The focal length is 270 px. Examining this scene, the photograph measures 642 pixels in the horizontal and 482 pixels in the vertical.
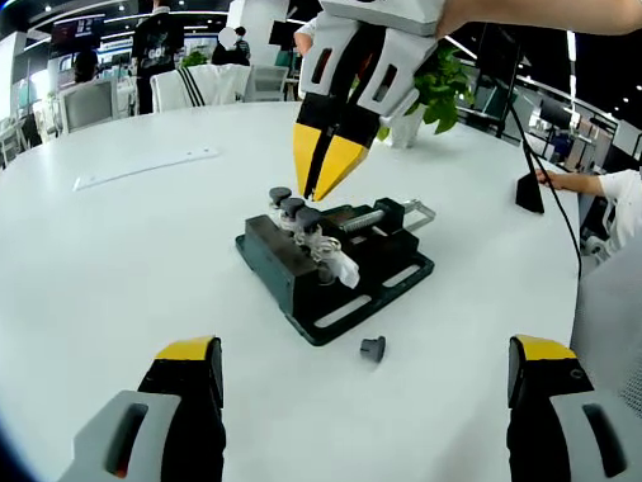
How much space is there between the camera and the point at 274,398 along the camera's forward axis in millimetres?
146

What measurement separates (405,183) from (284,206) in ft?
1.034

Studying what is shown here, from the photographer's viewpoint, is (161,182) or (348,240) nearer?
(348,240)

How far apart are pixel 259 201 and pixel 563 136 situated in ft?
18.347

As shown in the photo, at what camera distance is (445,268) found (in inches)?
10.62

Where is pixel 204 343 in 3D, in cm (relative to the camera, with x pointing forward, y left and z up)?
(9.9, 4.9, -4.2)

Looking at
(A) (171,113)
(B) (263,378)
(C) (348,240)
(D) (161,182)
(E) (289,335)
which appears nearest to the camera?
(B) (263,378)

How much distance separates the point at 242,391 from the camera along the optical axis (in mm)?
147

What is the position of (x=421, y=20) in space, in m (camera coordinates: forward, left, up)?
(0.103, -0.050, 0.121)

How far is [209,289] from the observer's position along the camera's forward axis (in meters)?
0.214

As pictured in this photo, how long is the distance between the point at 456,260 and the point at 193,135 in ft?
2.050

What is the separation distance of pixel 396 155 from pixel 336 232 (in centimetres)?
47.2

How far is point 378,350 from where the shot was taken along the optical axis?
16.9cm

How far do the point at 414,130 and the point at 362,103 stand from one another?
23.63 inches

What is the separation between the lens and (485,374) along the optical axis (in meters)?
0.161

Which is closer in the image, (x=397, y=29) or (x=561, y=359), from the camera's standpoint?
(x=561, y=359)

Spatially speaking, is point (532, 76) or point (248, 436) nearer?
point (248, 436)

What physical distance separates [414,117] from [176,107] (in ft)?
2.947

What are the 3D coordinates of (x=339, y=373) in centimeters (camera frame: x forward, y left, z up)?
(16.5, -1.0, -8.9)

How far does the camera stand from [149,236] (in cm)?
25.9

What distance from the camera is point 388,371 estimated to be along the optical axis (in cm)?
16.8

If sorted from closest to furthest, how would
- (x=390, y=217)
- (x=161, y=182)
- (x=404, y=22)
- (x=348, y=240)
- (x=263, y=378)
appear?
(x=404, y=22) → (x=263, y=378) → (x=348, y=240) → (x=390, y=217) → (x=161, y=182)

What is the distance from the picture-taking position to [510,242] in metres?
0.331
